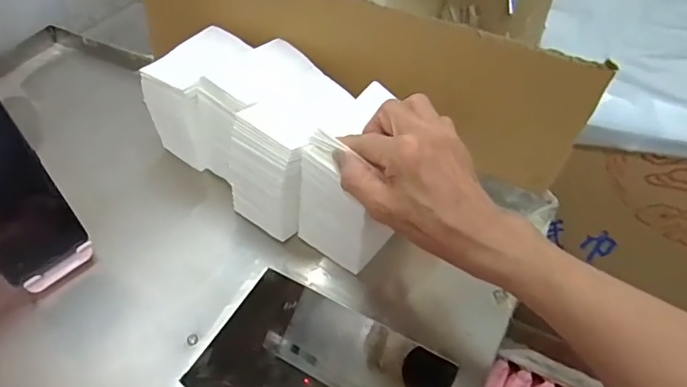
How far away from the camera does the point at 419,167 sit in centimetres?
32.0

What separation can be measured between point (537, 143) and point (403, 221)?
0.177 meters

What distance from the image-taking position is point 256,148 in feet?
1.306

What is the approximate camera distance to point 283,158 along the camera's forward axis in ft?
1.258

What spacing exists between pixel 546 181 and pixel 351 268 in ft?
0.614

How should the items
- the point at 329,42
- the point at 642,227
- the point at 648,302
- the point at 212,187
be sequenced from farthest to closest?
1. the point at 642,227
2. the point at 212,187
3. the point at 329,42
4. the point at 648,302

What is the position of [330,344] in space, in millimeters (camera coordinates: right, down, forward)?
(-17, 167, 535)

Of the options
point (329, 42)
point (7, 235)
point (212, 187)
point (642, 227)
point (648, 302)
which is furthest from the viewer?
point (642, 227)

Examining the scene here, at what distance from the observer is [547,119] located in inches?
16.65

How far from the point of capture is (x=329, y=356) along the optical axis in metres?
0.535

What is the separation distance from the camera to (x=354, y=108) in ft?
1.413

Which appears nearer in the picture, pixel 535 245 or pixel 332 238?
pixel 535 245

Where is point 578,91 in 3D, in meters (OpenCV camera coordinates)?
(0.170, -0.074, 0.394)

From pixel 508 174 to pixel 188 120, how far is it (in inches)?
11.99

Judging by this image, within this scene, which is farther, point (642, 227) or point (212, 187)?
point (642, 227)

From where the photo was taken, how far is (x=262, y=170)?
1.326 feet

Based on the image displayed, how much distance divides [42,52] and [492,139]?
0.630 metres

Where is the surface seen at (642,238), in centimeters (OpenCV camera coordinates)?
(31.6, 5.0, 58.0)

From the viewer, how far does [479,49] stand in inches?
16.17

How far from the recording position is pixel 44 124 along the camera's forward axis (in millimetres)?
566

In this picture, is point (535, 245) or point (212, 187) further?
point (212, 187)

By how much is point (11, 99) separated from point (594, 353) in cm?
67.3

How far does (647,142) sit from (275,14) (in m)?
0.372
